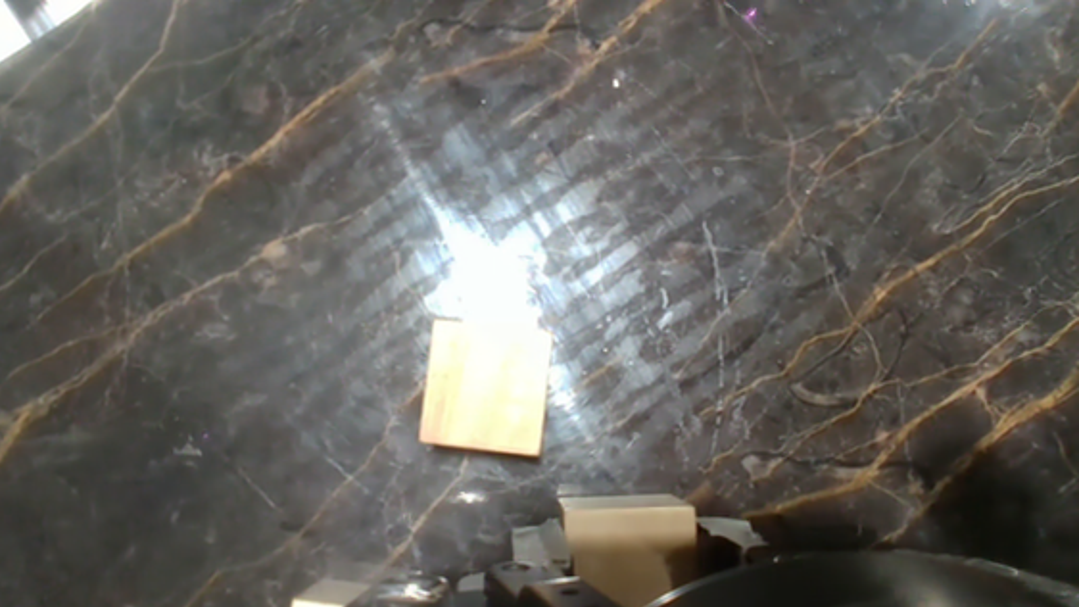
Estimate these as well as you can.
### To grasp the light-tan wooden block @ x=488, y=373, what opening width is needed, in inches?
1.1

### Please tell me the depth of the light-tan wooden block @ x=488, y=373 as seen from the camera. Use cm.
20.6

